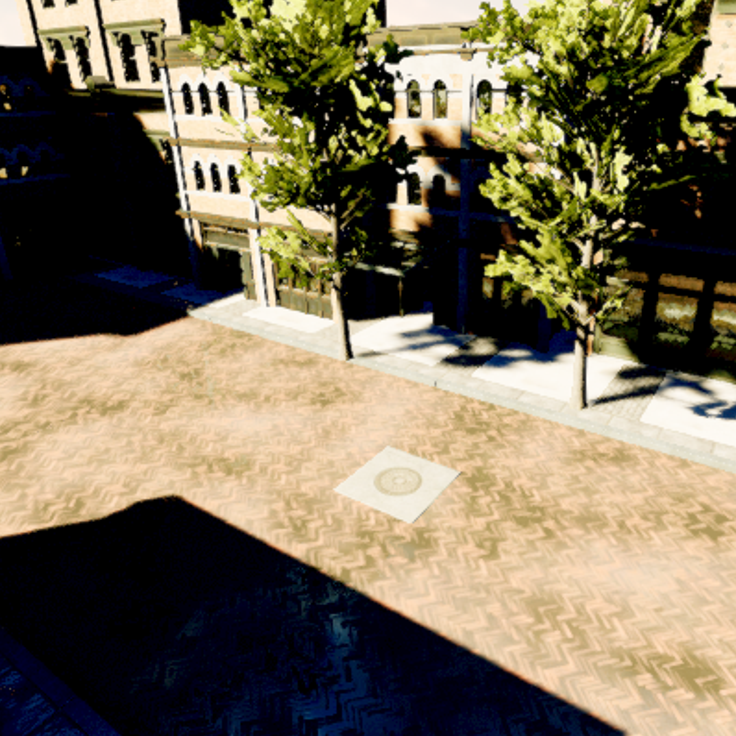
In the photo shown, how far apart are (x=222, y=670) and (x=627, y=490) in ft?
28.4

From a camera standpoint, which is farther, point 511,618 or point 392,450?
point 392,450

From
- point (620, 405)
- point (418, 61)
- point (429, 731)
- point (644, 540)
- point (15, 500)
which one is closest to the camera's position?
point (429, 731)

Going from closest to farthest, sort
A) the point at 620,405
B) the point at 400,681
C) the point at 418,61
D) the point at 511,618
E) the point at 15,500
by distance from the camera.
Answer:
1. the point at 400,681
2. the point at 511,618
3. the point at 15,500
4. the point at 620,405
5. the point at 418,61

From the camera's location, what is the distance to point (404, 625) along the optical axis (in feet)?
32.3

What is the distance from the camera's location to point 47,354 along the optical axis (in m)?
20.9

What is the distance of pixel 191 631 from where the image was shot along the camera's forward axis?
10.1m

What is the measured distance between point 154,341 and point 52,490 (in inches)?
336

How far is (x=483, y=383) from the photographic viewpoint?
17118 millimetres

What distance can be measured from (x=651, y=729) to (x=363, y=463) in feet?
25.5

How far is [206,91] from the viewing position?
2205cm

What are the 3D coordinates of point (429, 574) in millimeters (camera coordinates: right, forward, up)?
(1170, 10815, -3711)

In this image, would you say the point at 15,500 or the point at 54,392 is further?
the point at 54,392

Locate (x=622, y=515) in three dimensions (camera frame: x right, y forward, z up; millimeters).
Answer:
(5273, 11863, -3015)

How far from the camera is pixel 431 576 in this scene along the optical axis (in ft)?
35.3

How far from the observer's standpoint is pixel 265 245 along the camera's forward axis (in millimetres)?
18619

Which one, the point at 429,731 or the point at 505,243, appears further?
the point at 505,243

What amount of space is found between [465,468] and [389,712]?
19.7 ft

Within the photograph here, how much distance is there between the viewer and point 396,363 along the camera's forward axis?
1865cm

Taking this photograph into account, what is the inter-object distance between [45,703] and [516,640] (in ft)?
22.6

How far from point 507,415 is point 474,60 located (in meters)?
10.4

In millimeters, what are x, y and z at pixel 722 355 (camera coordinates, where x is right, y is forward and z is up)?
(10326, 16261, 360)

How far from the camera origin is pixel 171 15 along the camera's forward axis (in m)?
22.1
